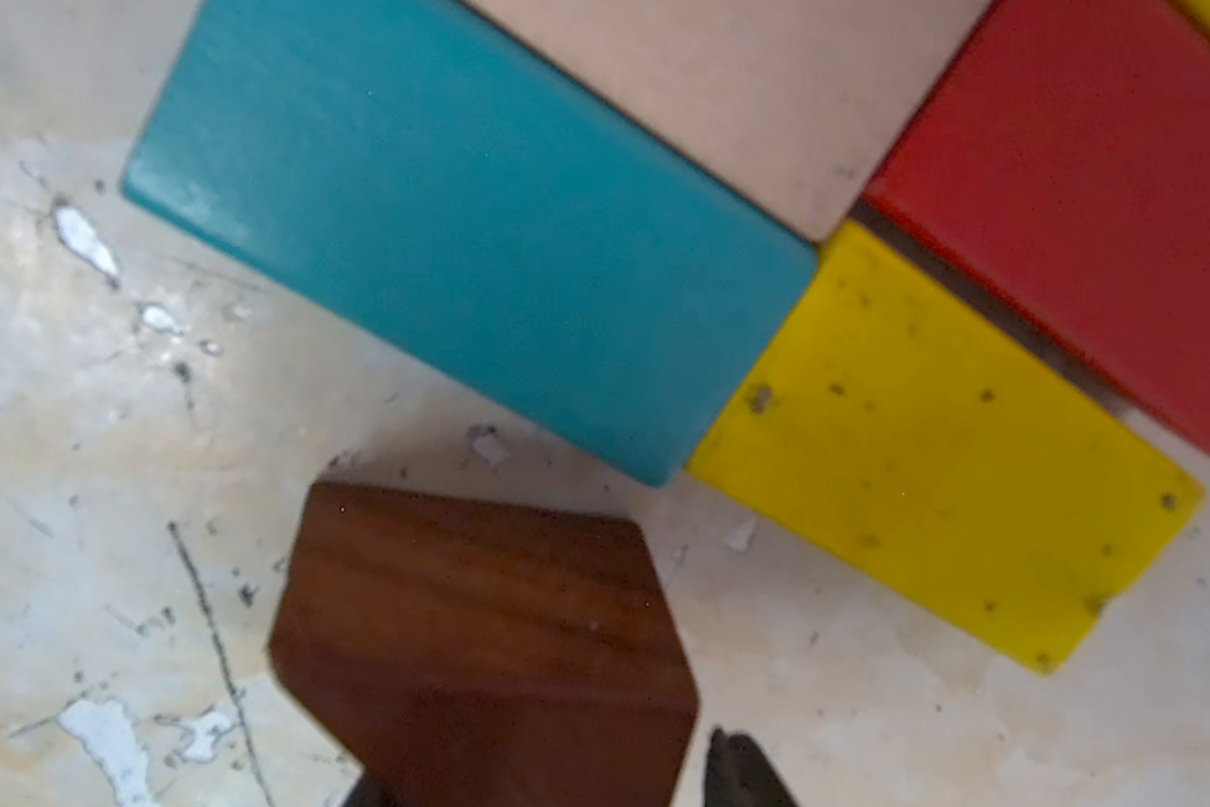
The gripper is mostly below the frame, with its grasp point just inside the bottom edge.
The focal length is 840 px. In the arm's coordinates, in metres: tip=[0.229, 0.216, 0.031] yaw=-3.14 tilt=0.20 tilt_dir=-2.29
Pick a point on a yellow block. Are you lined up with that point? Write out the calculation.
Yellow block: at (899, 436)
Where the gripper would land: (564, 788)
Gap right in the picture ≈ 0.039 m
Gap up in the picture ≈ 0.037 m
Picture right, in the arm's axes = (cos(yaw), sin(yaw)) = (cos(-3.14), sin(-3.14)) = (-1.000, -0.002)
Picture up, in the arm's axes = (-sin(yaw), cos(yaw)) = (0.002, -1.000)
Move = gap right × picture right + gap up × picture up = 0.039 × (-1.000, -0.002) + 0.037 × (0.002, -1.000) = (-0.039, -0.037) m
Target = tip + move = (0.229, 0.216) + (-0.039, -0.037) = (0.190, 0.179) m
Length of the move = √((-0.039)² + (-0.037)²) = 0.054 m
Lined up (within 0.02 m)? 0.054 ≥ 0.02, so no
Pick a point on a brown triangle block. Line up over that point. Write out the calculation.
Brown triangle block: at (477, 642)
Where the gripper would land: (564, 788)
Gap right in the picture ≈ -0.009 m
Gap up in the picture ≈ 0.022 m
Picture right, in the arm's axes = (cos(yaw), sin(yaw)) = (cos(-3.14), sin(-3.14)) = (-1.000, -0.002)
Picture up, in the arm's axes = (-sin(yaw), cos(yaw)) = (0.002, -1.000)
Move = gap right × picture right + gap up × picture up = -0.009 × (-1.000, -0.002) + 0.022 × (0.002, -1.000) = (0.009, -0.022) m
Target = tip + move = (0.229, 0.216) + (0.009, -0.022) = (0.238, 0.194) m
Length of the move = √(0.009² + (-0.022)²) = 0.024 m
Lined up before the move (within 0.02 m)? 0.024 ≥ 0.02, so no
